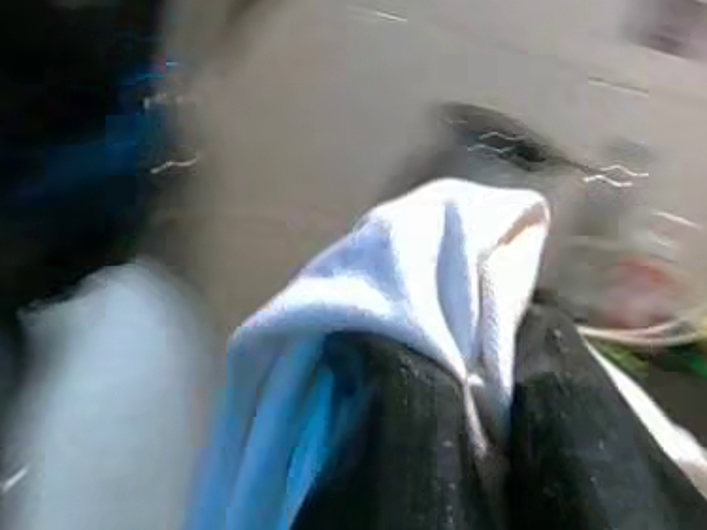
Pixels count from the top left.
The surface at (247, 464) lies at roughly 9.3 centimetres from the camera.
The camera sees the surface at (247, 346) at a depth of 10.0 centimetres.
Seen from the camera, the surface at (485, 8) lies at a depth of 85.3 centimetres.
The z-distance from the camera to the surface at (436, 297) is 8.2 centimetres.
